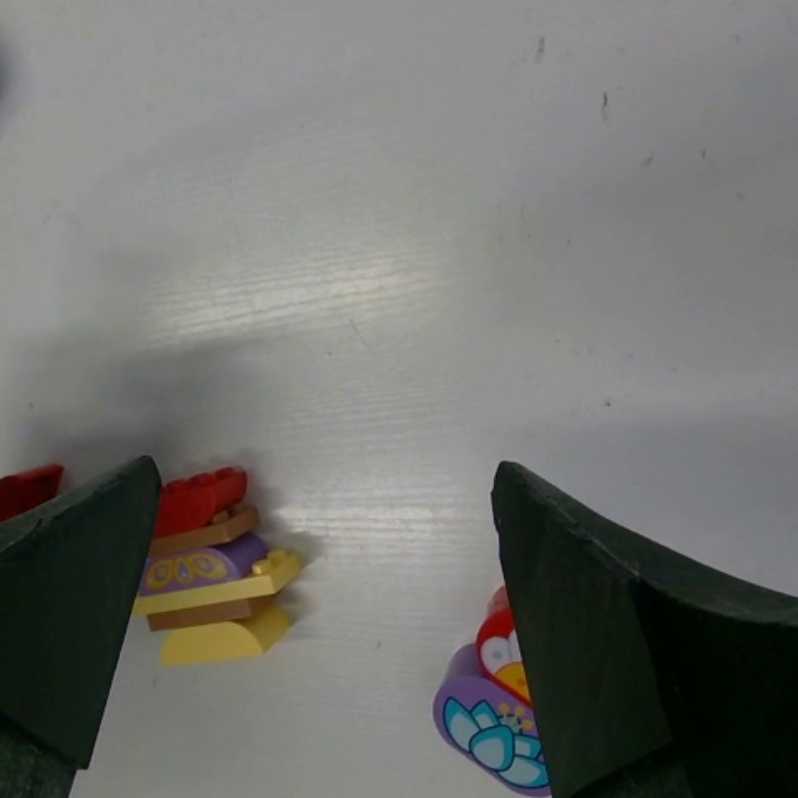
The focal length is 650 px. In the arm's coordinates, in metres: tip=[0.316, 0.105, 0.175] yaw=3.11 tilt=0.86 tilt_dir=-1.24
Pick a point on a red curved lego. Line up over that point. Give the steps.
Red curved lego: pixel (190, 502)
Going straight down, the gripper lands at: (467, 409)
Error right in the picture ≈ -0.128 m
Error up in the picture ≈ -0.048 m
Picture right, in the arm's axes = (cos(yaw), sin(yaw)) = (cos(3.11), sin(3.11)) = (-1.000, 0.032)
Picture up, in the arm's axes = (-sin(yaw), cos(yaw)) = (-0.032, -1.000)
Move = error right * picture right + error up * picture up = -0.128 * (-1.000, 0.032) + (-0.048) * (-0.032, -1.000) = (0.130, 0.044) m
New position = tip + move = (0.316, 0.105) + (0.130, 0.044) = (0.446, 0.149) m
Distance to move = sqrt(0.130^2 + 0.044^2) = 0.137 m
Lined up already (within 0.02 m)? 0.137 >= 0.02, so no
